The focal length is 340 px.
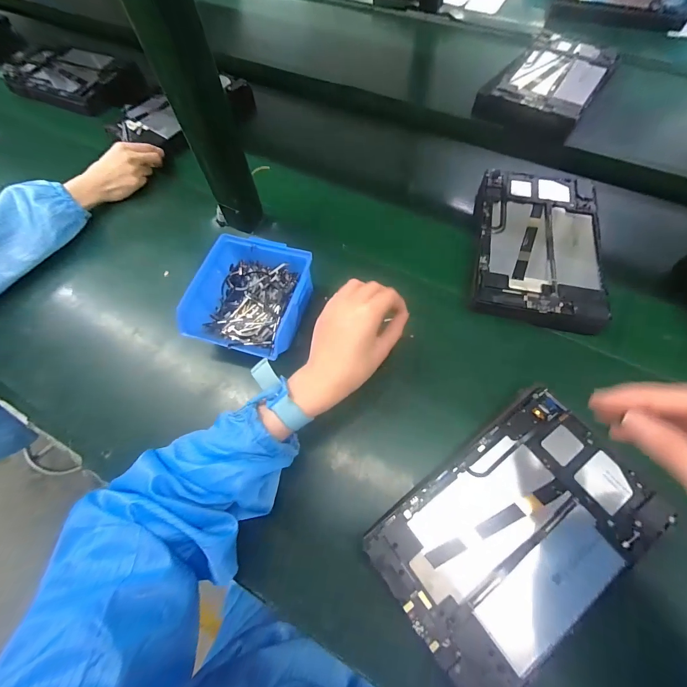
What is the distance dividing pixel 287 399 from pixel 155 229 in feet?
1.366

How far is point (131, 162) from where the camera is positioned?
52.8 cm

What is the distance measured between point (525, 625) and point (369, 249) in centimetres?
46.5

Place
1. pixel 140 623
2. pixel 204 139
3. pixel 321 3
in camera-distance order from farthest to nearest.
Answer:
pixel 321 3
pixel 204 139
pixel 140 623

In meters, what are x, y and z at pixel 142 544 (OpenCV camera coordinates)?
(-0.155, 0.155, 0.259)

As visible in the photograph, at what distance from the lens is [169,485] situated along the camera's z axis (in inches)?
10.43

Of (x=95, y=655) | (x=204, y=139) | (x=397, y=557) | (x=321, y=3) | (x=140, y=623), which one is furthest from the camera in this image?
(x=321, y=3)

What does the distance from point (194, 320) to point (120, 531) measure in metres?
0.219

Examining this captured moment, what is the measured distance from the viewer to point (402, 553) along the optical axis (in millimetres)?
298

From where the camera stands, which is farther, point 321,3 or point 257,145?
point 321,3

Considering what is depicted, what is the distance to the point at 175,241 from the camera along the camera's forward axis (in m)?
0.523

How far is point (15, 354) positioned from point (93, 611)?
0.404 meters

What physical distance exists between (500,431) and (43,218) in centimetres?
69.1

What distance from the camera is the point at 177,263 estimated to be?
50.0 cm

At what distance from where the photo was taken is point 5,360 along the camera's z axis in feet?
1.467

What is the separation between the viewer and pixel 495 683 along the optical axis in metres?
0.256

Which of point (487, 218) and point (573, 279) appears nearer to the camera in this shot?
point (573, 279)

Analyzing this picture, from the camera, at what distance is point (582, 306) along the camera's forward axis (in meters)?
0.389

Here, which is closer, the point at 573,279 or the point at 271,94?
the point at 573,279

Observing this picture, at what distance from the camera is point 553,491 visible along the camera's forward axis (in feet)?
1.032

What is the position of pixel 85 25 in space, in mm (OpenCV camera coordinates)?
(-786, -968, 1021)

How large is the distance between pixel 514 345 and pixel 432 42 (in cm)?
82.0

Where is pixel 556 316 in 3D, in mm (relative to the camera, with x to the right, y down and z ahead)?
(247, -31, 388)
